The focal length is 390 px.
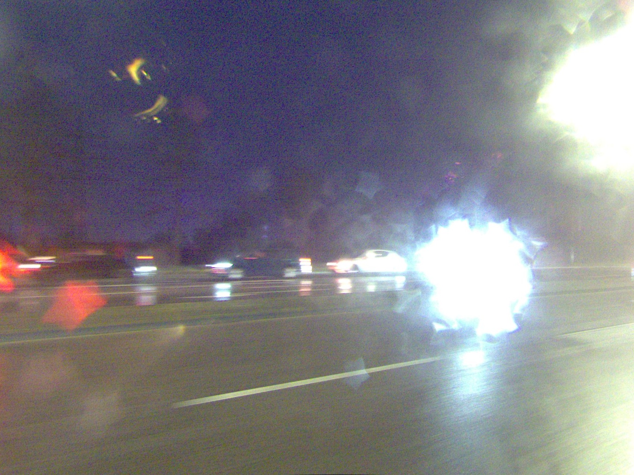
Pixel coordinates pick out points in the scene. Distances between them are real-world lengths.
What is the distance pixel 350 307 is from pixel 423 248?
121ft

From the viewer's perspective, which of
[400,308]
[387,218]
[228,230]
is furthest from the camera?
[387,218]

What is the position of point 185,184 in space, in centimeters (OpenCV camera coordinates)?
(-1011, -392, 3073)

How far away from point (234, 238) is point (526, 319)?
26600mm

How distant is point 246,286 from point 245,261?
489cm

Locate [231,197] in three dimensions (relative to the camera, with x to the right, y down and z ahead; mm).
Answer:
(-7491, -3391, 34772)

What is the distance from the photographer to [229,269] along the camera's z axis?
17254 millimetres

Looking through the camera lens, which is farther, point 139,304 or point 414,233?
point 414,233

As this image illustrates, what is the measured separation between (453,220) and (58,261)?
39.0 m

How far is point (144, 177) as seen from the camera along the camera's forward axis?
29.5 metres

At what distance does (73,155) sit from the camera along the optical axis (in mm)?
30175

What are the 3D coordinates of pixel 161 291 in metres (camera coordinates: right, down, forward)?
(-4.37, 1.47, 11.29)

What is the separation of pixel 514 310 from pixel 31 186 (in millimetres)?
29574

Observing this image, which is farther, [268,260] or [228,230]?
[228,230]

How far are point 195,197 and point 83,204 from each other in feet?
26.6

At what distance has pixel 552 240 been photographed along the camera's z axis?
162 ft

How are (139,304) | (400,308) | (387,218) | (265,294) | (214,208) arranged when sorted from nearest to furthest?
(139,304) → (400,308) → (265,294) → (214,208) → (387,218)

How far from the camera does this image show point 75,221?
2833cm

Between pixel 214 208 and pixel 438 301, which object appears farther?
pixel 214 208

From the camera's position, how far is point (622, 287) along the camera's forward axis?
13.8 metres

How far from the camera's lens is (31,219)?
28.1 m

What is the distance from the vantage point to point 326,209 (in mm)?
33851

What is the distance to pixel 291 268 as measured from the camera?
18625 millimetres
